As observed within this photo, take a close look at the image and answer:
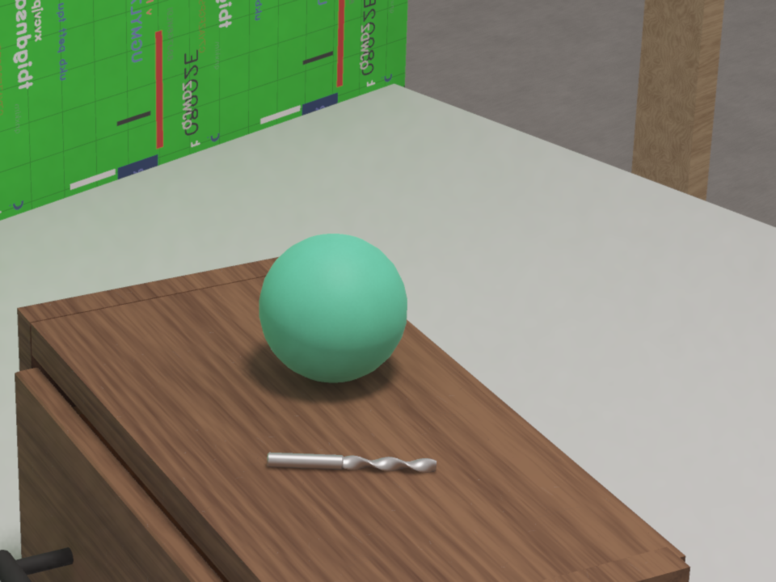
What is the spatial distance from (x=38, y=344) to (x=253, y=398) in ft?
0.39

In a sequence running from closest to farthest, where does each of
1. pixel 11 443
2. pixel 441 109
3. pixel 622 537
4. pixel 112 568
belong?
pixel 622 537 → pixel 112 568 → pixel 11 443 → pixel 441 109

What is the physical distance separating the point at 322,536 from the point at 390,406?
4.54 inches

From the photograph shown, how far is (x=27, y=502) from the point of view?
3.970 feet

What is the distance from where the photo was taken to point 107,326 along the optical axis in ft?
3.92

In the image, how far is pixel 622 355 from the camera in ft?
5.08

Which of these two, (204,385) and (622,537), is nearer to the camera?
(622,537)

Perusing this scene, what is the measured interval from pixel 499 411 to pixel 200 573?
0.550ft

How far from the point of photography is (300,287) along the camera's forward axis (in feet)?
3.65

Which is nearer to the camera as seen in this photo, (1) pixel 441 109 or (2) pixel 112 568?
(2) pixel 112 568

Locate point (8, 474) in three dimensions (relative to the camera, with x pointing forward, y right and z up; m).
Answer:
(1.395, -0.208, -0.101)

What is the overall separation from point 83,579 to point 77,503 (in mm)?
38

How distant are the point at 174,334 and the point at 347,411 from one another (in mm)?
108

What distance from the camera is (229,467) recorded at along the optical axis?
107.8 cm

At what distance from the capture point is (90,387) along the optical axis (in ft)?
3.73

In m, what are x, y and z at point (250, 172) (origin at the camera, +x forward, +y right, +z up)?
(1.783, -0.096, 0.083)

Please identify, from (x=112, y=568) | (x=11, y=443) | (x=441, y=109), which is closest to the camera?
(x=112, y=568)

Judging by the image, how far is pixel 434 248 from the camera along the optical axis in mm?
1678

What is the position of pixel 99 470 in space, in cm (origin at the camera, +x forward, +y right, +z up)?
(111.1, -12.6, -7.8)

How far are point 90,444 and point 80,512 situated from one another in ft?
0.11

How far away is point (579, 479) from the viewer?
1.08m

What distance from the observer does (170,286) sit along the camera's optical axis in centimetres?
123.3
